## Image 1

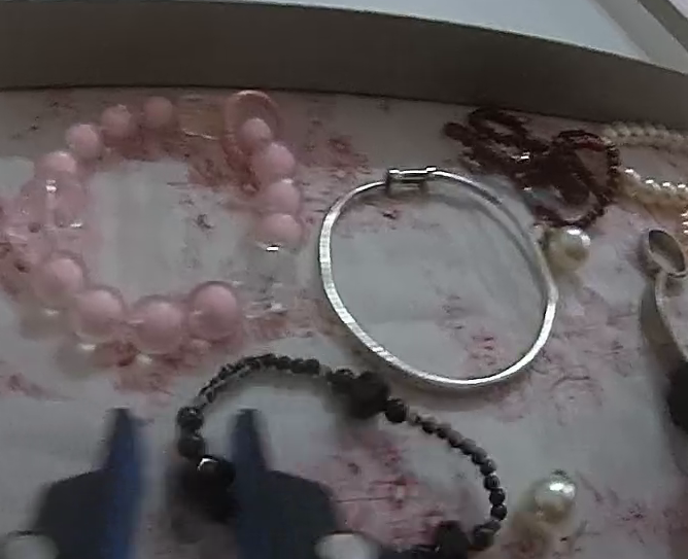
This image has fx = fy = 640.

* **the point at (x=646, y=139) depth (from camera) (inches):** 10
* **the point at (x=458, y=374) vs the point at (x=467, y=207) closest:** point at (x=458, y=374)
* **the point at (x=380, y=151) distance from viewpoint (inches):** 8
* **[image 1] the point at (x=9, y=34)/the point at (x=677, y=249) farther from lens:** point at (x=677, y=249)
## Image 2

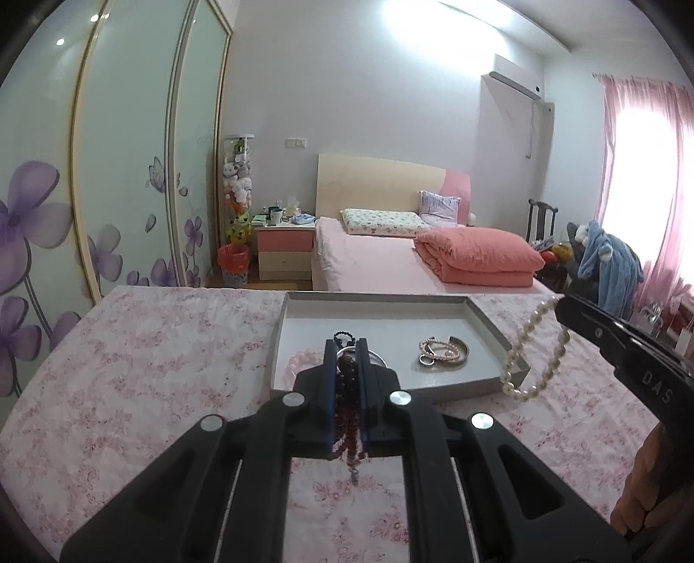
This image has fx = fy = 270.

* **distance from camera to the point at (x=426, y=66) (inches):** 71
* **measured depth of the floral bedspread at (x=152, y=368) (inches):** 10
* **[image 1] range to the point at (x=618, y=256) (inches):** 8
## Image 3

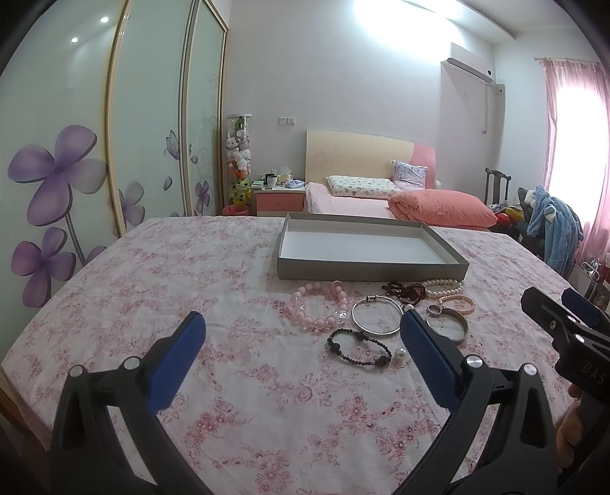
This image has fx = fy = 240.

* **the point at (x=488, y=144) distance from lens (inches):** 87
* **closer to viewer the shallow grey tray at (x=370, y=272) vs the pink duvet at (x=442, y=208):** shallow grey tray
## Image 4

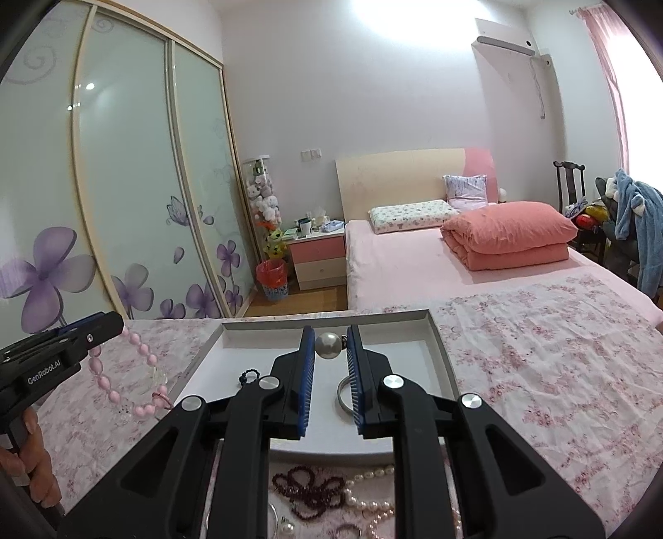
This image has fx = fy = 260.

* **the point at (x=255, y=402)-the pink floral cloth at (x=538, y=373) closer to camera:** point at (x=255, y=402)
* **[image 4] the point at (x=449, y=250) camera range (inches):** 53
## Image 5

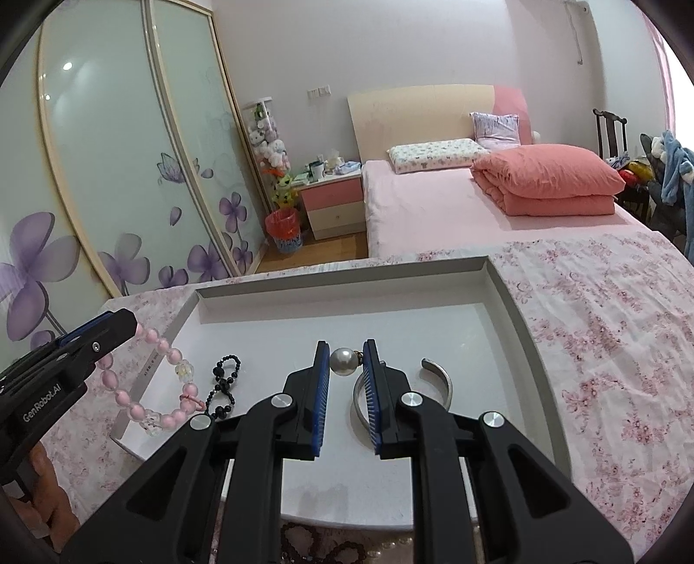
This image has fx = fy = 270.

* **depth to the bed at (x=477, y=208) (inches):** 41
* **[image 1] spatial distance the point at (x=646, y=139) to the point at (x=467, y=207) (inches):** 4
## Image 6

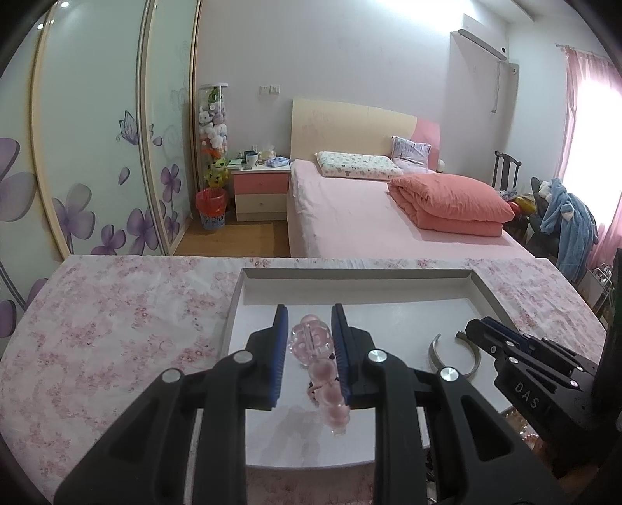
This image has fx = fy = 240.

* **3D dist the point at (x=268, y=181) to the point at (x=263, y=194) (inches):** 4
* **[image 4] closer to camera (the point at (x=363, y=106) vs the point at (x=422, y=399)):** point at (x=422, y=399)
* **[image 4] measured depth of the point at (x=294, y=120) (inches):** 78
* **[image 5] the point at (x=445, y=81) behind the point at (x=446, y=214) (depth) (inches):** 19
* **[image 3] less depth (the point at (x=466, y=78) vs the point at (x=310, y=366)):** point at (x=310, y=366)
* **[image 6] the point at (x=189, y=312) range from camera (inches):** 10
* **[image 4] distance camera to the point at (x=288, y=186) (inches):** 87
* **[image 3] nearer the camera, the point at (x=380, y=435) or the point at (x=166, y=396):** point at (x=166, y=396)
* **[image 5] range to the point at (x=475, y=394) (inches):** 6
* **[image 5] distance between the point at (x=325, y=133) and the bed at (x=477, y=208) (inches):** 55
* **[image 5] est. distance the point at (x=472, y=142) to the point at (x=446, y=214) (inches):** 40
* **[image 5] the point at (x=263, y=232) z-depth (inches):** 84
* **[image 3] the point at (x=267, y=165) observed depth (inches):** 91
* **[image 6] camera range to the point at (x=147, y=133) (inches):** 40
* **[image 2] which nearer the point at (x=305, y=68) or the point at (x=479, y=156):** point at (x=305, y=68)
